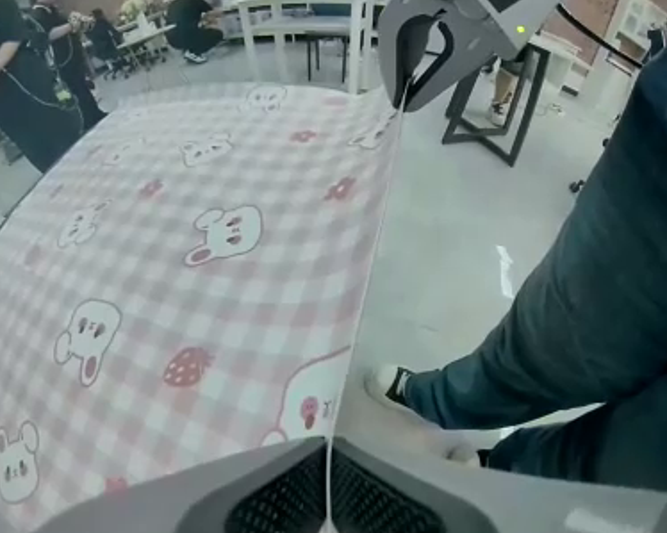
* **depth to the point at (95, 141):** 43.7 centimetres
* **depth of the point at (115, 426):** 16.4 centimetres
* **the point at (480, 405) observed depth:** 49.0 centimetres
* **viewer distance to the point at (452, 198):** 131.8 centimetres
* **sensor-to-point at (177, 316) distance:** 22.7 centimetres
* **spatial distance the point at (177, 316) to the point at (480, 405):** 58.9 centimetres
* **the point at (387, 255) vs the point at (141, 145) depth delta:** 69.5 centimetres
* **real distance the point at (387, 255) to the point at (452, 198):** 53.4 centimetres
